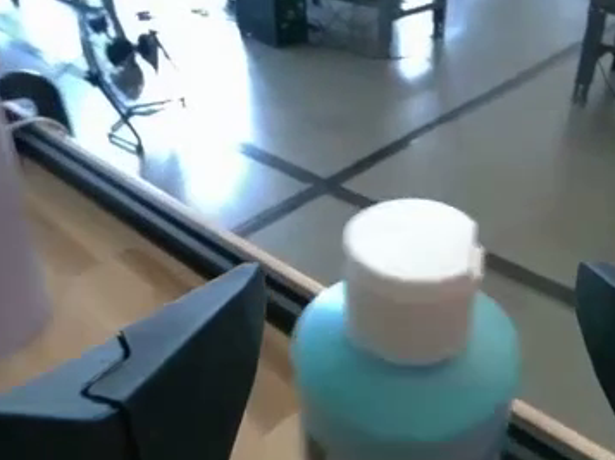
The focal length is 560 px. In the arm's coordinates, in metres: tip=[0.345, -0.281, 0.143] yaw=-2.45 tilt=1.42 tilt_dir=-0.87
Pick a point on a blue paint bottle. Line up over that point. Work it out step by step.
Blue paint bottle: at (405, 364)
Where the gripper would land: (435, 288)
Error right in the image: about -0.006 m
Error up in the image: about -0.008 m
Image right, in the arm's axes = (cos(yaw), sin(yaw)) = (cos(-2.45), sin(-2.45)) = (-0.770, -0.638)
Image up, in the arm's axes = (-sin(yaw), cos(yaw)) = (0.638, -0.770)
Move = error right * image right + error up * image up = -0.006 * (-0.770, -0.638) + (-0.008) * (0.638, -0.770) = (0.000, 0.010) m
New position = tip + move = (0.345, -0.281) + (0.000, 0.010) = (0.345, -0.271) m
Distance to move = sqrt(0.000^2 + 0.010^2) = 0.010 m
Lined up before moving (within 0.02 m)? 0.010 < 0.02, so yes
